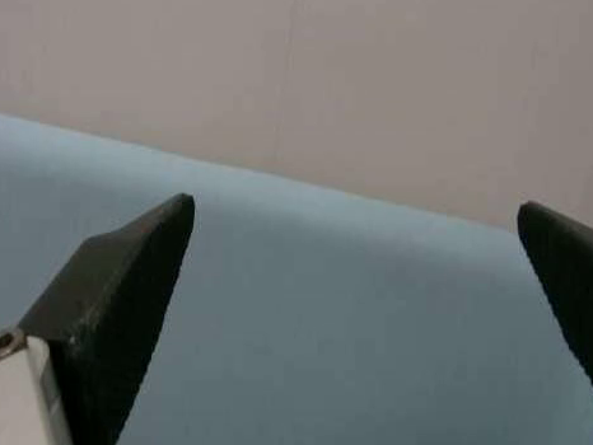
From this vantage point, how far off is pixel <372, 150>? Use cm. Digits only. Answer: 75.3
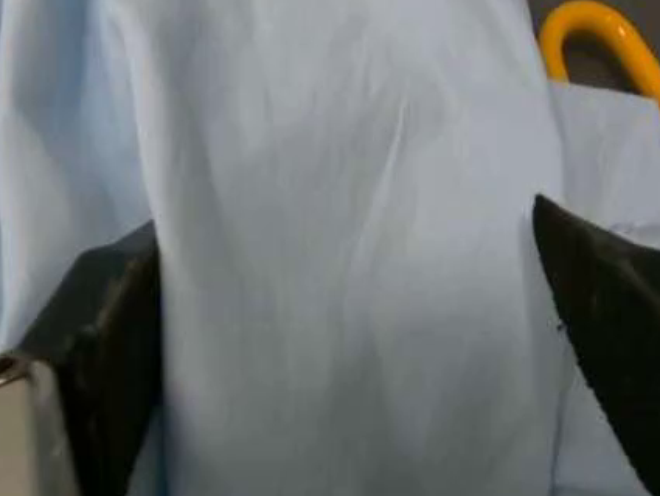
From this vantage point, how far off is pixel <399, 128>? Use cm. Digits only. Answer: 15.6
